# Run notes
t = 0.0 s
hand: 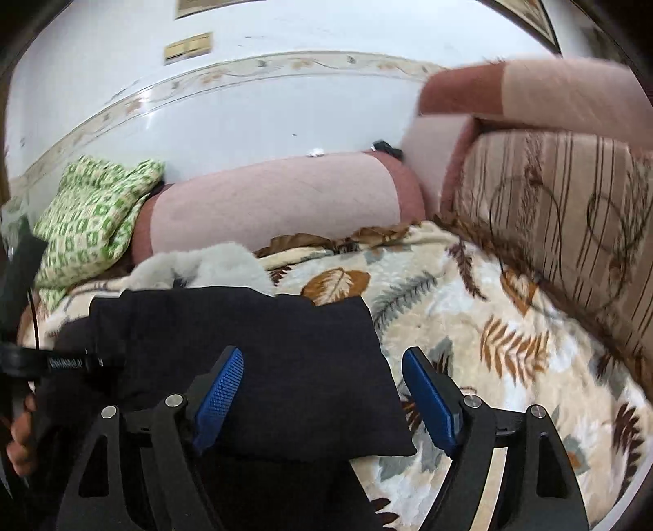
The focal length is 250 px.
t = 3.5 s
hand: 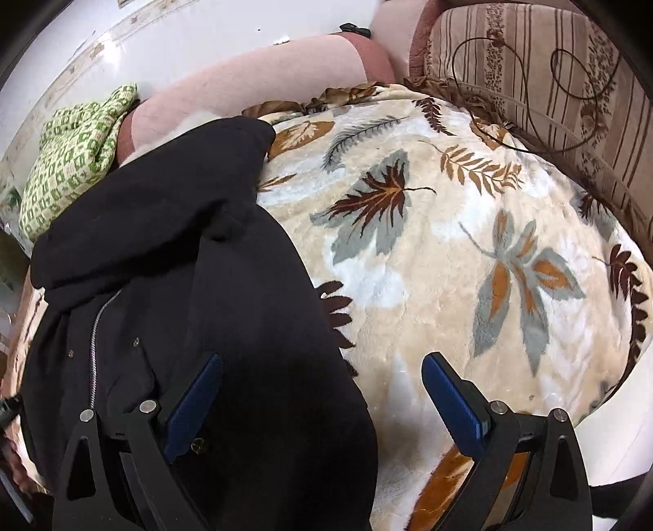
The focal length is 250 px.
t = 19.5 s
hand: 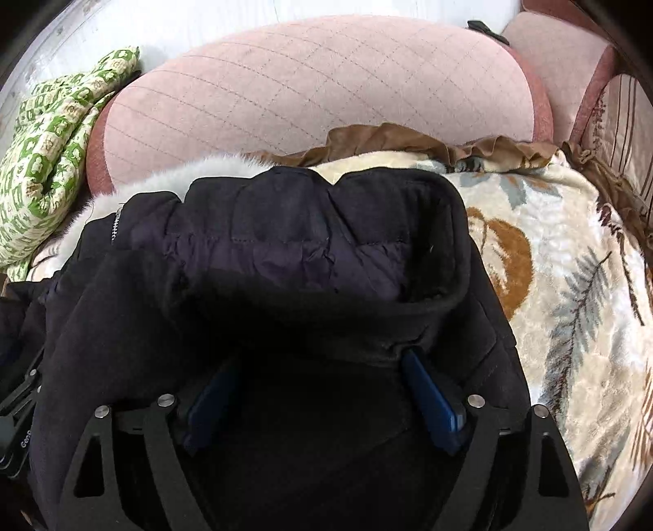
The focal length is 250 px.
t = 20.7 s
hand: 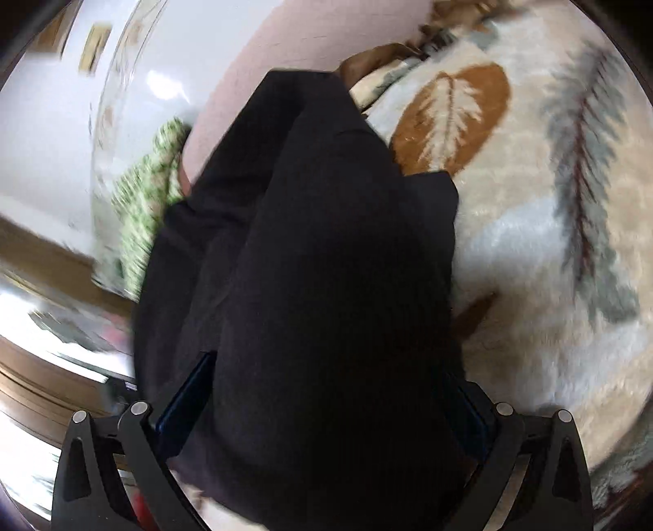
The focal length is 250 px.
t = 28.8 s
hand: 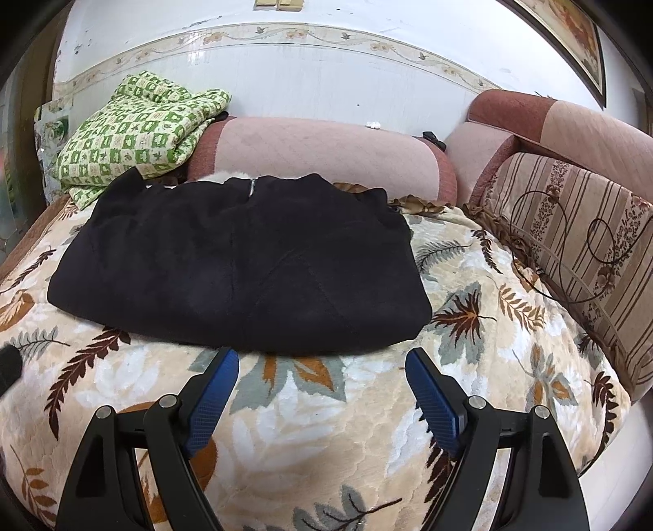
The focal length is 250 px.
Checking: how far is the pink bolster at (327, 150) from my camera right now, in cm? The picture puts the pink bolster at (327, 150) at a depth of 58.3 cm.
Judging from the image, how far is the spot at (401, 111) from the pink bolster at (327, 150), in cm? As the crow flies, the spot at (401, 111) to the pink bolster at (327, 150) is 44.8 cm.
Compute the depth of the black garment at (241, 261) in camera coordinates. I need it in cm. The range from the camera to the black garment at (241, 261) is 21.0 cm.
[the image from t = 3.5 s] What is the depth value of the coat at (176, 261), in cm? The estimated depth of the coat at (176, 261) from the camera is 20.9 cm.
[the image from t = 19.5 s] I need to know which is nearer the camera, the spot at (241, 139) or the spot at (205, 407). Comparing the spot at (241, 139) and the spot at (205, 407), the smaller distance from the camera belongs to the spot at (205, 407).
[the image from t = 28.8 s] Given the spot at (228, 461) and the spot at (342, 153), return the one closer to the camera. Comparing the spot at (228, 461) and the spot at (342, 153), the smaller distance from the camera belongs to the spot at (228, 461).
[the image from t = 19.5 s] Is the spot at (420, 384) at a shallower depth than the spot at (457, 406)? no
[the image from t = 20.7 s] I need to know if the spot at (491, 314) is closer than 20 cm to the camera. yes
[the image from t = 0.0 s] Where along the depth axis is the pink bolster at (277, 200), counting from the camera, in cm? The camera's distance to the pink bolster at (277, 200) comes out to 54.9 cm.
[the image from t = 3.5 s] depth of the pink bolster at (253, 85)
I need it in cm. The camera is separated from the pink bolster at (253, 85) by 44.4 cm.
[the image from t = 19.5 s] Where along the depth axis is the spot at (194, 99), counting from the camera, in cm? The spot at (194, 99) sits 20.3 cm from the camera.
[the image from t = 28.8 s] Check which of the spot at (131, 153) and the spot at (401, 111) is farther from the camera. Out of the spot at (131, 153) and the spot at (401, 111), the one further from the camera is the spot at (401, 111).
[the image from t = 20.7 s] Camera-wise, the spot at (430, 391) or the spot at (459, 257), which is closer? When the spot at (430, 391) and the spot at (459, 257) are compared by distance to the camera, the closer is the spot at (430, 391).
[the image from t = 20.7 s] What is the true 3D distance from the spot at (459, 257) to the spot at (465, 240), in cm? The vector from the spot at (459, 257) to the spot at (465, 240) has a length of 1.1 cm.
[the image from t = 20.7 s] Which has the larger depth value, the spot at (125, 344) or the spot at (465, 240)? Between the spot at (125, 344) and the spot at (465, 240), the one lying at greater depth is the spot at (125, 344).
